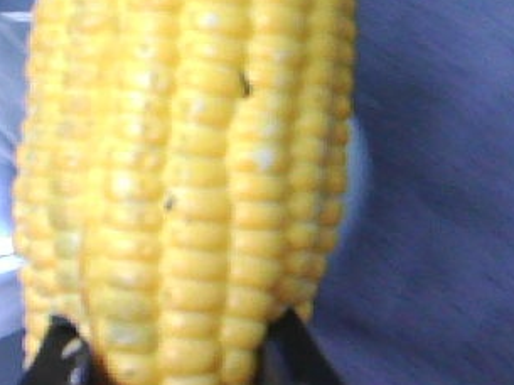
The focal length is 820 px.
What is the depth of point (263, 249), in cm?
9.5
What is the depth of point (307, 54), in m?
0.10
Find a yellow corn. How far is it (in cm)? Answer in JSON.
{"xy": [187, 98], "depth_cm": 9.6}
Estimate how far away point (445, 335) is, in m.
0.32
